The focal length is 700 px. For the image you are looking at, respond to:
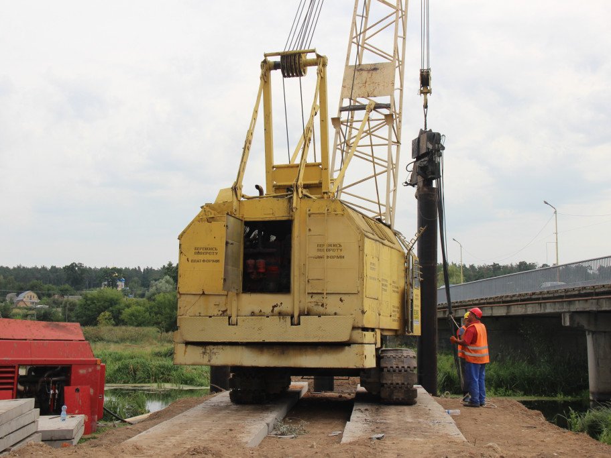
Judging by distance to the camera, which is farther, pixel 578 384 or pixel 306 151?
pixel 578 384

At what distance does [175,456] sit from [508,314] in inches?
940

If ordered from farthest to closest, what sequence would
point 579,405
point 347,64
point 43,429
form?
point 347,64
point 579,405
point 43,429

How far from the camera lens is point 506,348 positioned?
3175cm

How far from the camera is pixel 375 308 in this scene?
33.7 ft

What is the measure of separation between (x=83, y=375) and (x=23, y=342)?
106 cm

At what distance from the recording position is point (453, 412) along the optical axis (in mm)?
11358

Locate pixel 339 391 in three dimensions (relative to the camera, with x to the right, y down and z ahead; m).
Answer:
(0.72, 3.52, 15.01)

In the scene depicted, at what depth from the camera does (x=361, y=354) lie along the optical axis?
960cm

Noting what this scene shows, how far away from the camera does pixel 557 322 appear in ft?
96.9

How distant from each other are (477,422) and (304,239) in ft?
12.3

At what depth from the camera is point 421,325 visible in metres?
15.4

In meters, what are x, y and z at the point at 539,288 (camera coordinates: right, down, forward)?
(9.88, 2.49, 29.27)

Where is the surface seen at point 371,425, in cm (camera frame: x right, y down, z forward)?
(81, 243, 860)

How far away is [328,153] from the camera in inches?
487

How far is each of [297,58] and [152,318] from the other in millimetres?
64329

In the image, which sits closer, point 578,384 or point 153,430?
point 153,430

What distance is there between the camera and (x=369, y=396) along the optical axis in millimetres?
11922

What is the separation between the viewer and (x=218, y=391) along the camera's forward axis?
14.5m

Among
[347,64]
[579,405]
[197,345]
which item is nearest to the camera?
[197,345]

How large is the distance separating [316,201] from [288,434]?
128 inches

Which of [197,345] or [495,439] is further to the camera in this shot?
[197,345]

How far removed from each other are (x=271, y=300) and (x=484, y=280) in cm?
2779
